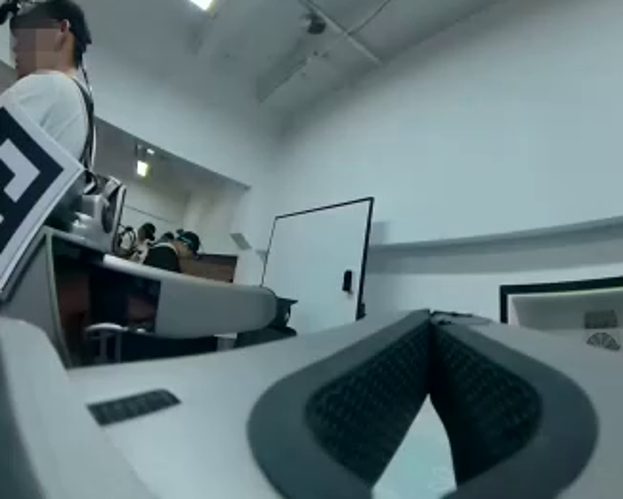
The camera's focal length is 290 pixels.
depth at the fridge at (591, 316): 52.6 cm.
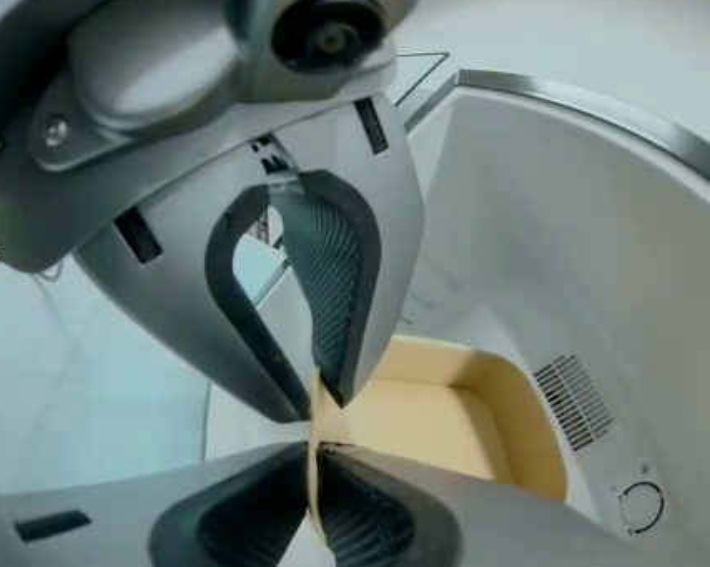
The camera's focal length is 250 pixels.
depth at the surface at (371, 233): 9.8 cm.
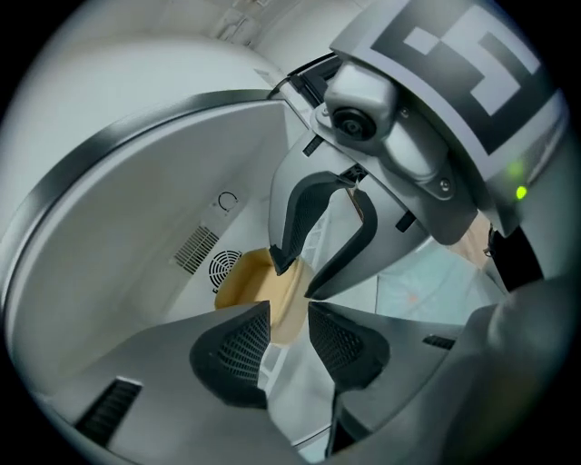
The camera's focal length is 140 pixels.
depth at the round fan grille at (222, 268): 24.9 cm.
